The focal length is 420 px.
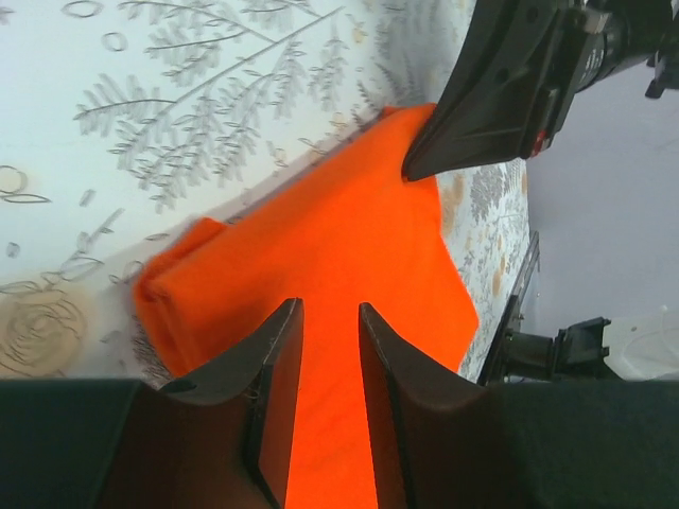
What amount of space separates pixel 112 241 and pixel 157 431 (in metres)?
0.113

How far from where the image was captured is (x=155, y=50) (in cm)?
14.3

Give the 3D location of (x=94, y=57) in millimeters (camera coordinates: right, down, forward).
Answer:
(-73, -62, 127)

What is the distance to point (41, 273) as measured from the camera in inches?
4.65

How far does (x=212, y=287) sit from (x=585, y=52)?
24.7 centimetres

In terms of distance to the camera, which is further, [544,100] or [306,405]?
[544,100]

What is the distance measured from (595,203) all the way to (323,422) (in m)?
0.694

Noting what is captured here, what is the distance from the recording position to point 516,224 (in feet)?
2.096

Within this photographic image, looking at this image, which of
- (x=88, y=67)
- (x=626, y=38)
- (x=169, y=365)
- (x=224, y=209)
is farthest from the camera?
(x=626, y=38)

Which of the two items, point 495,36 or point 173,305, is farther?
point 495,36

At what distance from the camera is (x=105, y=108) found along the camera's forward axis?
130 mm

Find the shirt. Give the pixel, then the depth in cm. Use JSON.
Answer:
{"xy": [318, 277], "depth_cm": 19.5}

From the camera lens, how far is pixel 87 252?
128 mm

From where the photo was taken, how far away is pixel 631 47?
27.7 cm

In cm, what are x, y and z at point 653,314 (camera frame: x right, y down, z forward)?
(36.7, 6.4, 46.8)

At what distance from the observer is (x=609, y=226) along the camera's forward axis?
0.710 meters

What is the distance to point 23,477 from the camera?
1.14 inches

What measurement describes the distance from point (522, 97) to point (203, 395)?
26.7cm
